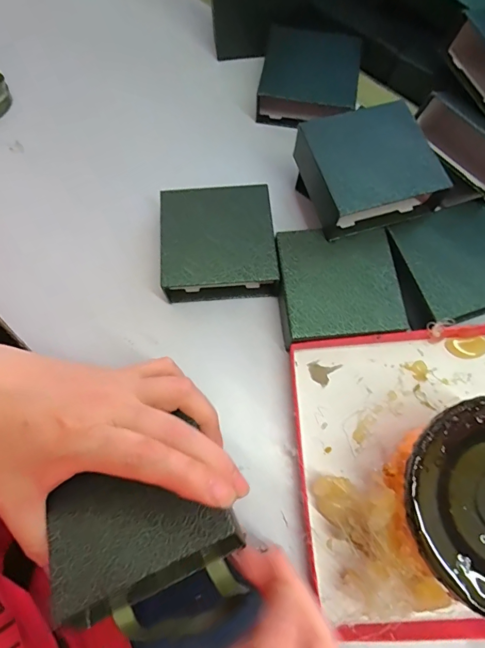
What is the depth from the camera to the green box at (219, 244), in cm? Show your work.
Edge pixels: (160, 243), (275, 243)
True size across the line of sight: about 9.8 cm
Size in the image = 275 - 160 = 115 px
Focal length: about 400 px
Depth = focal length * true size / size in the image = 400 * 9.8 / 115 = 34.1 cm
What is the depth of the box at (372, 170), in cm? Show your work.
Edge pixels: (300, 183), (430, 148)
True size across the line of sight: about 10.8 cm
Size in the image = sqrt((430 - 300)^2 + (183 - 148)^2) = 135 px
Depth = focal length * true size / size in the image = 400 * 10.8 / 135 = 32.0 cm
